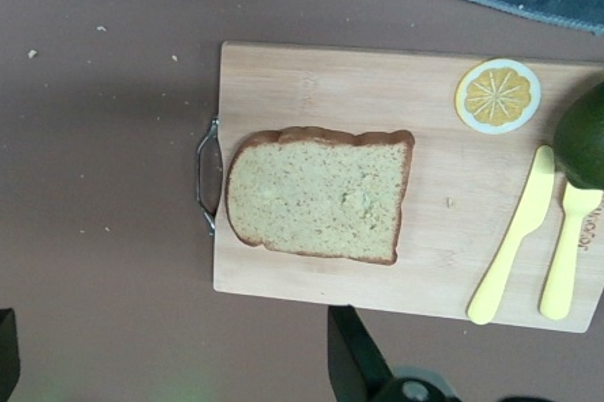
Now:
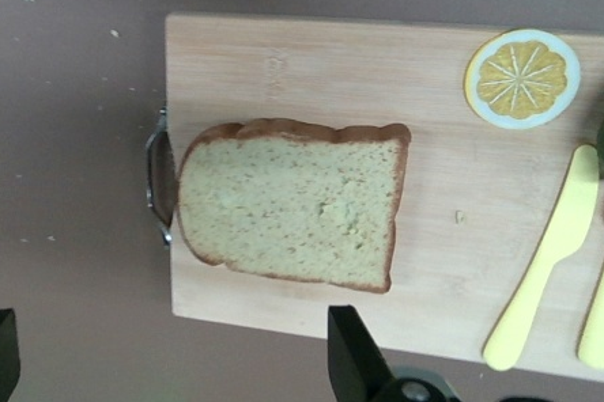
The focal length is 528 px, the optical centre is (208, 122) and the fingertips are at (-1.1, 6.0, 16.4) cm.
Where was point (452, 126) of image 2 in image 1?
[445, 132]
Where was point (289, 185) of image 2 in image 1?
[318, 179]
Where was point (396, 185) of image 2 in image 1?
[403, 178]
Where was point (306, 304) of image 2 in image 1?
[327, 278]
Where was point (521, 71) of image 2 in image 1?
[497, 90]
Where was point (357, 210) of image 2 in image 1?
[372, 198]
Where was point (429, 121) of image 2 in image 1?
[427, 128]
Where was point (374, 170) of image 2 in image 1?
[386, 166]
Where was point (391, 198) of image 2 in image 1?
[398, 189]
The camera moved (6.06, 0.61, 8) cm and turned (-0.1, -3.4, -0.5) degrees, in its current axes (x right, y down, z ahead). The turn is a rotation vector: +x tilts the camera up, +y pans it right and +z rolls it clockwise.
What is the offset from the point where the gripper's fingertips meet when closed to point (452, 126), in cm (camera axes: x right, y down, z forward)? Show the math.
In image 1: (445, 132)
Lens distortion: small
Corrected for the turn = (445, 132) rotated by (0.1, 3.4, 0.5) degrees = (484, 134)
Parallax in x = 484 - 452 = 32 px
Pixels from centre = 484 - 208 = 276 px
Depth = (focal length * move right - pixels from centre * move ahead) / parallax = (528 * 6.06 - 276 * 8) / 32 = (3199.68 - 2208) / 32 = 991.68 / 32 = 31.0 cm
Right of the camera = (x - centre x) * depth / focal length = (452 - 208) * 31.0 / 528 = 14.3 cm
Down from the camera = (y - centre y) * depth / focal length = (126 - 122) * 31.0 / 528 = 0.2 cm
From the fingertips = (right, down, depth) - fingertips = (14.3, 0.2, 31.0) - (-1.1, 6.0, 16.4) = (15.4, -5.8, 14.6) cm
Is that point where the fingertips would close? no
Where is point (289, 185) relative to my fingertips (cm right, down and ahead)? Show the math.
In image 1: (318, 179)
Lens distortion: small
Corrected for the turn = (318, 179) rotated by (0.1, 3.4, 0.5) degrees = (351, 180)
Parallax in x = 351 - 289 = 62 px
Pixels from centre = 351 - 208 = 143 px
Depth = (focal length * move right - pixels from centre * move ahead) / parallax = (528 * 6.06 - 143 * 8) / 62 = (3199.68 - 1144) / 62 = 2055.68 / 62 = 33.2 cm
Right of the camera = (x - centre x) * depth / focal length = (289 - 208) * 33.2 / 528 = 5.1 cm
Down from the camera = (y - centre y) * depth / focal length = (185 - 122) * 33.2 / 528 = 4.0 cm
From the fingertips = (right, down, depth) - fingertips = (5.1, 4.0, 33.2) - (-1.1, 6.0, 16.4) = (6.2, -2.0, 16.8) cm
Is that point where the fingertips would close? no
